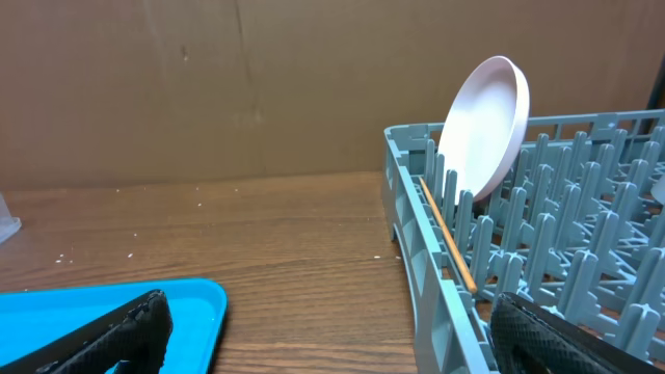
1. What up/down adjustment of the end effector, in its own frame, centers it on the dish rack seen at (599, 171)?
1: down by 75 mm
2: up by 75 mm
1
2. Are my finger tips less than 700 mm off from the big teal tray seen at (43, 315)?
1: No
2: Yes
2
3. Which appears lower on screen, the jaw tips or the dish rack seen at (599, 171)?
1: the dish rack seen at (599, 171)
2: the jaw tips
2
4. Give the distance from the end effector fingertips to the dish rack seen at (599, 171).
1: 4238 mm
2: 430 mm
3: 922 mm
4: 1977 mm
2
